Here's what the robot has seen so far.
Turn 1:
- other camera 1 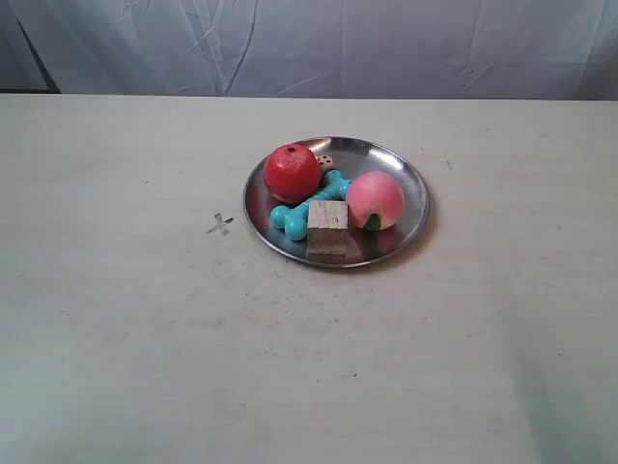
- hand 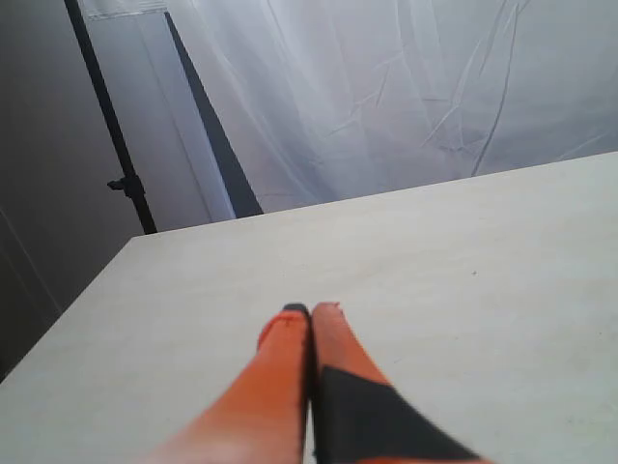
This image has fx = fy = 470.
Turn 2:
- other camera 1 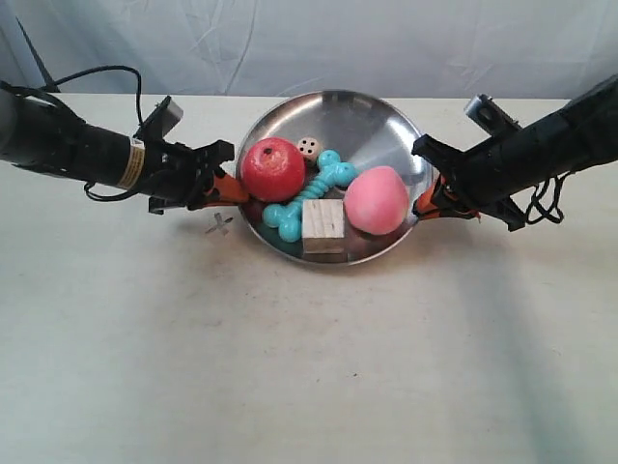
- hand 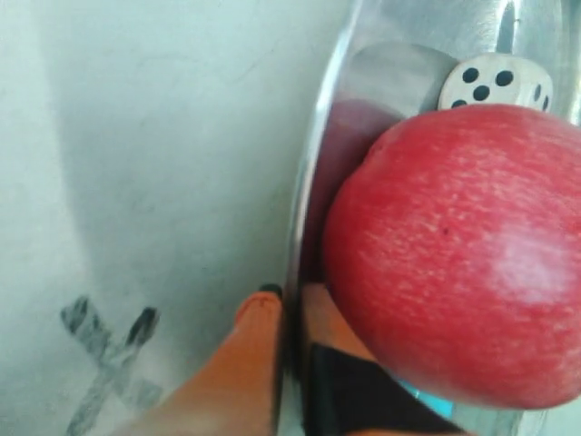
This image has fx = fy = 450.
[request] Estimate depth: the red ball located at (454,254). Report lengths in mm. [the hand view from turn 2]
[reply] 98
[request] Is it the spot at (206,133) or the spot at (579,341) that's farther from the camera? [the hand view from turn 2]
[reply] spot at (206,133)
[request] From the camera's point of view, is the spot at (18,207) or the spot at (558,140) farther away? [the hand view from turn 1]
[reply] spot at (18,207)
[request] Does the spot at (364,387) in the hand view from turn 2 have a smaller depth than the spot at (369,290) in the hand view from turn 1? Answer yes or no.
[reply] yes
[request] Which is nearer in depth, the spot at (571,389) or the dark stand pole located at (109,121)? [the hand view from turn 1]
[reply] spot at (571,389)
